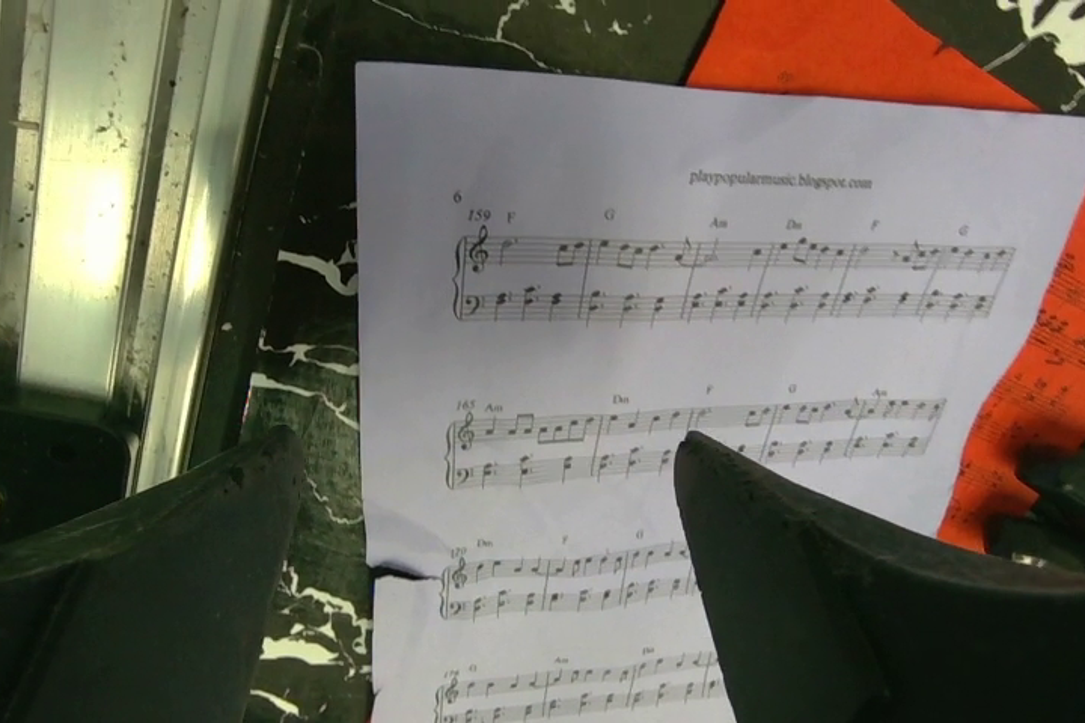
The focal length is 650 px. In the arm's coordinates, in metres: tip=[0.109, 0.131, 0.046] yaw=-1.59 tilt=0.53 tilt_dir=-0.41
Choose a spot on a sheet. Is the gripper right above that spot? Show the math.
Sheet: at (656, 270)
Going straight down, the gripper lands at: (461, 388)
Gap right in the image: about 0.053 m
Gap up in the image: about 0.030 m
Image right, in the arm's axes = (cos(yaw), sin(yaw)) = (cos(-1.59), sin(-1.59)) = (-0.019, -1.000)
Image up, in the arm's axes = (-sin(yaw), cos(yaw)) = (1.000, -0.019)
Move = gap right * image right + gap up * image up = 0.053 * (-0.019, -1.000) + 0.030 * (1.000, -0.019) = (0.029, -0.054) m
Goal = tip + move = (0.109, 0.131) + (0.029, -0.054) = (0.138, 0.077) m
Length of the move = sqrt(0.029^2 + (-0.054)^2) = 0.061 m
Lined up (within 0.02 m)? 0.061 >= 0.02, so no
